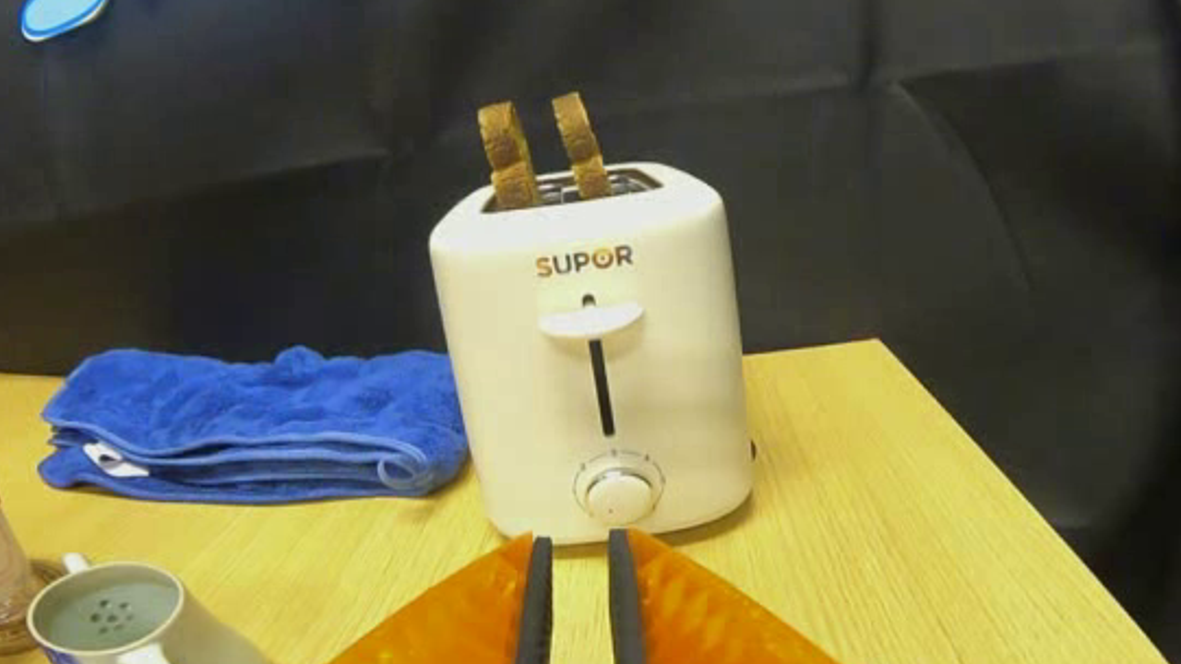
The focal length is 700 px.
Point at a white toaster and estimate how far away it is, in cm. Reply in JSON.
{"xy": [592, 315], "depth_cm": 25.2}
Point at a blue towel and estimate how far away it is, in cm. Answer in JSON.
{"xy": [311, 424], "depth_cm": 36.7}
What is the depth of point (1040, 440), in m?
0.456
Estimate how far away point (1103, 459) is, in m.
0.441
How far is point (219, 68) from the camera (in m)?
0.466
